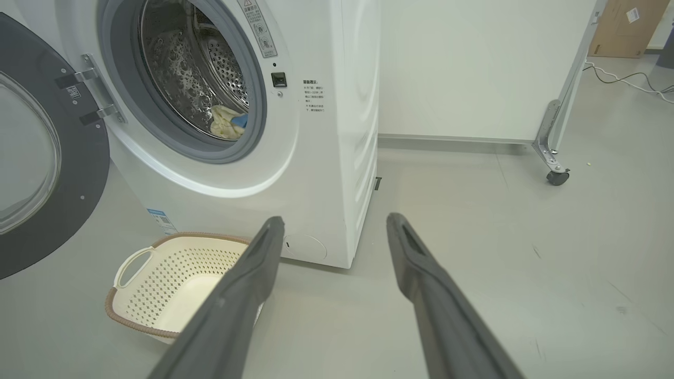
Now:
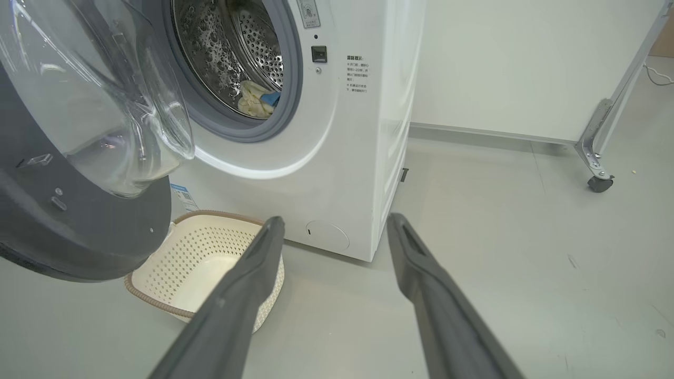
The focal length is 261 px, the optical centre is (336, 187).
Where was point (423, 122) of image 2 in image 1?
[391, 133]
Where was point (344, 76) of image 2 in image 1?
[302, 98]
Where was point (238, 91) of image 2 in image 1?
[210, 115]
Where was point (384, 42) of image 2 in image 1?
[334, 68]
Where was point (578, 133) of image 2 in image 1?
[534, 132]
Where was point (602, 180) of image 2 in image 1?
[558, 174]
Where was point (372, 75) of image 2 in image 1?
[327, 96]
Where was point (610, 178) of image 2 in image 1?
[565, 171]
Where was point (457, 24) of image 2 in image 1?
[413, 41]
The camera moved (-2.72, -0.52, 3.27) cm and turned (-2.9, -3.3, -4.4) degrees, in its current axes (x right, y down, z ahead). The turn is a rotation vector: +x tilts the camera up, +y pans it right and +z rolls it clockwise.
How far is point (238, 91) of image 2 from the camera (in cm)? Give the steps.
Same point in image 1: (210, 115)
Lens distortion: small
Without the rotation = (210, 115) rotated by (2.9, 3.3, 4.4) degrees = (232, 94)
Parallax in x = 232 − 238 = -6 px, too small to triangulate
Depth ≈ 61.7 cm
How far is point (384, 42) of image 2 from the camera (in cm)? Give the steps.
Same point in image 1: (334, 68)
Lens distortion: small
Without the rotation = (334, 68) rotated by (2.9, 3.3, 4.4) degrees = (359, 52)
Parallax in x = 359 − 384 = -25 px
Pixels from centre = 359 − 336 = 23 px
Depth = (focal length × move right − pixels from centre × move ahead) ÷ parallax = (261 × (-2.72) − 23 × 3.27) ÷ (-25) = (-709.92 − 75.21) ÷ (-25) = -785.13 ÷ (-25) = 31.4 cm
